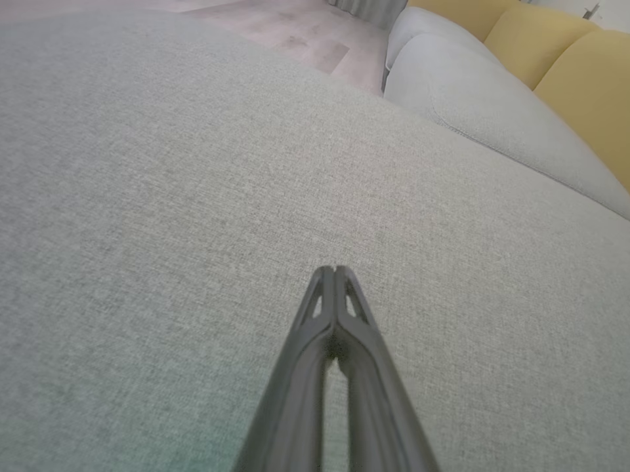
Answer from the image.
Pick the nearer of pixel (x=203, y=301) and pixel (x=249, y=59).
Looks like pixel (x=203, y=301).
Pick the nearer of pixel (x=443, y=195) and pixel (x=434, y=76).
Looks like pixel (x=443, y=195).
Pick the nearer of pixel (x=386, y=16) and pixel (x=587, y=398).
Looks like pixel (x=587, y=398).
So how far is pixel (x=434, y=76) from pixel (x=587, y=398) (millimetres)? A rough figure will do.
Best guess: 801 mm.
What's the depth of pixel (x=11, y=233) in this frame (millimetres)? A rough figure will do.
That's 133 mm.
